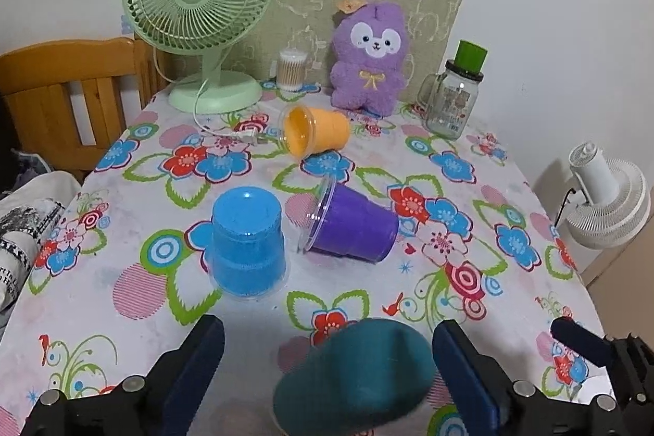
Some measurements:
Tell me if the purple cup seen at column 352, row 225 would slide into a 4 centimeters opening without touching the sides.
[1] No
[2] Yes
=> 1
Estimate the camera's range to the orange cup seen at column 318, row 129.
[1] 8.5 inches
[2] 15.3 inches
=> 2
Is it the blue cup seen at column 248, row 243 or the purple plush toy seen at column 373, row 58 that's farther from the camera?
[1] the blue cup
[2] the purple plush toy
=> 2
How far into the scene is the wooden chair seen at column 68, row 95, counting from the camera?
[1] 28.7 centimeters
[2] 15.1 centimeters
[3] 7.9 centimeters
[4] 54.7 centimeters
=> 4
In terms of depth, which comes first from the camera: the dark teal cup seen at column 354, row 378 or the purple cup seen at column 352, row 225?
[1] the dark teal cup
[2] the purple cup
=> 1
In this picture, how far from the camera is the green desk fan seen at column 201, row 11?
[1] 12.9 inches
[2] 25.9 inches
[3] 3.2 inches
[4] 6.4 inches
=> 1
